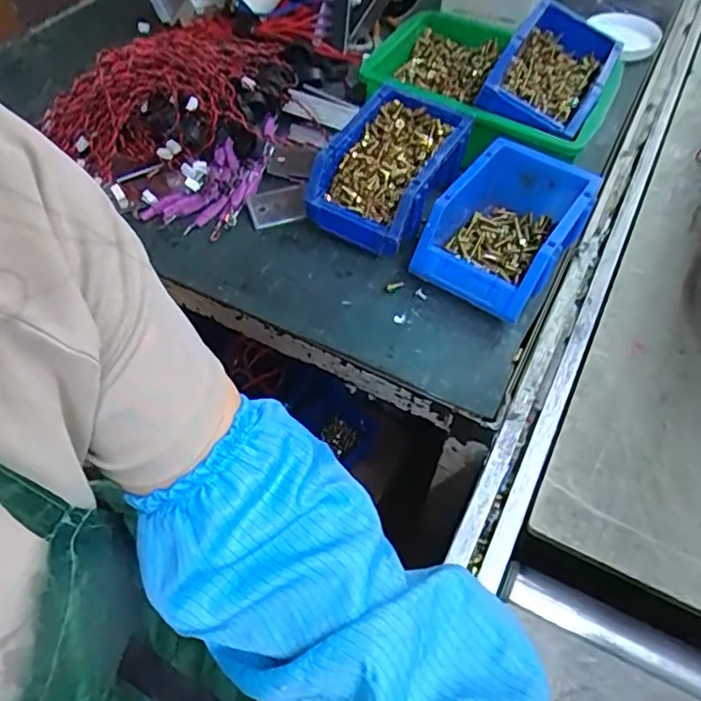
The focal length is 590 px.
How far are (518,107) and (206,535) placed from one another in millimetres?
501

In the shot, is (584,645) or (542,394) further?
(542,394)

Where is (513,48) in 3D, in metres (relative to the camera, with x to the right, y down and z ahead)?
(0.158, -0.294, 0.571)

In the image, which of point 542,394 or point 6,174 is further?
point 542,394

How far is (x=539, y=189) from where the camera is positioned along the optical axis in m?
0.549

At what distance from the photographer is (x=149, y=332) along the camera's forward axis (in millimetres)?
262

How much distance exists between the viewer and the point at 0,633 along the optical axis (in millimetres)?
222

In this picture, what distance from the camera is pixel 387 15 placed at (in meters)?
0.770

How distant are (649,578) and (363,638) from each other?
0.826 ft

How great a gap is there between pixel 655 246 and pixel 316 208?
1.158 ft

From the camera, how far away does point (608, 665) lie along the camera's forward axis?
390 millimetres

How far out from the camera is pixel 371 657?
266 mm

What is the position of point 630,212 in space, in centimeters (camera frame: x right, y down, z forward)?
(31.7, -15.7, 66.5)

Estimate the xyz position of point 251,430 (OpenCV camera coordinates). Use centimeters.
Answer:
(-5.0, 4.0, 29.5)

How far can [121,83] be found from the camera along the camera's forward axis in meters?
0.574

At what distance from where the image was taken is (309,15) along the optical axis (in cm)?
72.4

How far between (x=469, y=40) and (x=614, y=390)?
43.8cm

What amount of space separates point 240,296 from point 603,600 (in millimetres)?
382

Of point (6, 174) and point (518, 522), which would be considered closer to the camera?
point (6, 174)

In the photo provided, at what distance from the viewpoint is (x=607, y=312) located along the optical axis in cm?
55.7

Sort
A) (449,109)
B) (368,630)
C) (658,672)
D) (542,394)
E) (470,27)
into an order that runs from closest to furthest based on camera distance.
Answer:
(368,630), (658,672), (542,394), (449,109), (470,27)

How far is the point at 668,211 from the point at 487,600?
0.529m

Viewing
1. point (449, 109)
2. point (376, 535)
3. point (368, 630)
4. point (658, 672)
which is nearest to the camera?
point (368, 630)
